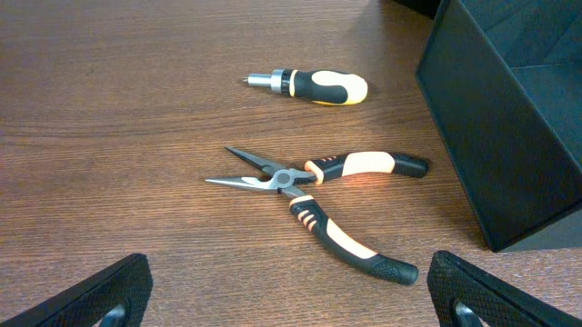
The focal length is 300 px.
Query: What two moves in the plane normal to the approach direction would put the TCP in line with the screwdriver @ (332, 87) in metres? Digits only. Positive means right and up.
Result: (0.035, 0.020)
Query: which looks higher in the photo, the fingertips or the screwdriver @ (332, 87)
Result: the screwdriver @ (332, 87)
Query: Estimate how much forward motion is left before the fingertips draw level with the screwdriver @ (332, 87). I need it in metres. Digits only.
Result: 0.183
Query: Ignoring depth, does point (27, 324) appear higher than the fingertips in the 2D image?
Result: no
